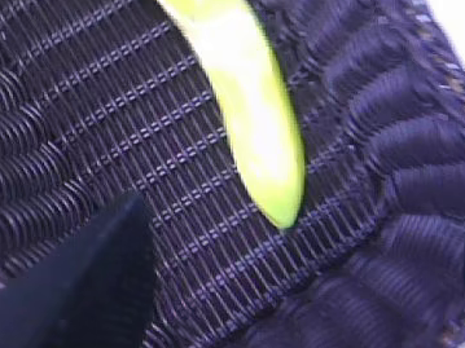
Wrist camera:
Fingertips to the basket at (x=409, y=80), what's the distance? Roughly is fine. 16 cm
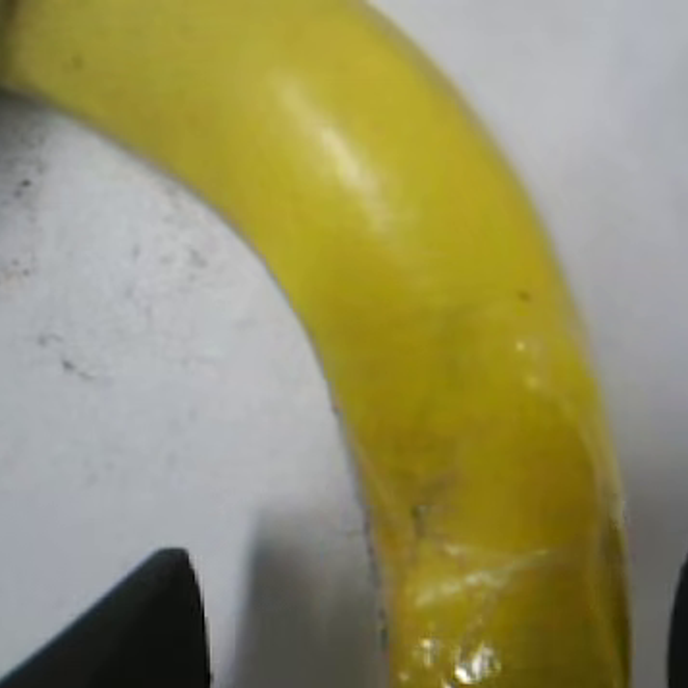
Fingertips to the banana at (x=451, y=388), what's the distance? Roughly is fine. 4 cm
